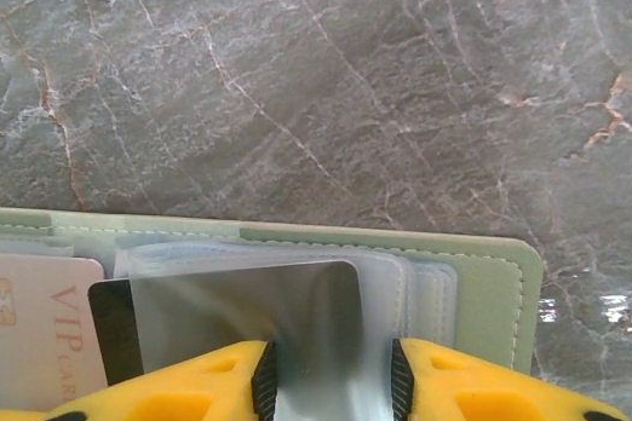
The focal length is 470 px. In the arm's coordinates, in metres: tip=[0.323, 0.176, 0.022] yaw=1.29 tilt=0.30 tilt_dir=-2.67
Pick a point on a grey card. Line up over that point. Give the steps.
Grey card: pixel (242, 309)
Going straight down, the gripper lands at: (333, 359)
Error right in the image: about -0.018 m
Error up in the image: about 0.011 m
Image right, in the arm's axes = (cos(yaw), sin(yaw)) = (cos(1.29), sin(1.29)) = (0.277, 0.961)
Image up, in the arm's axes = (-sin(yaw), cos(yaw)) = (-0.961, 0.277)
Move = error right * image right + error up * image up = -0.018 * (0.277, 0.961) + 0.011 * (-0.961, 0.277) = (-0.016, -0.014) m
New position = tip + move = (0.323, 0.176) + (-0.016, -0.014) = (0.307, 0.162) m
Distance to move = sqrt((-0.016)^2 + (-0.014)^2) = 0.021 m
Already lined up (within 0.02 m)? 0.021 >= 0.02, so no
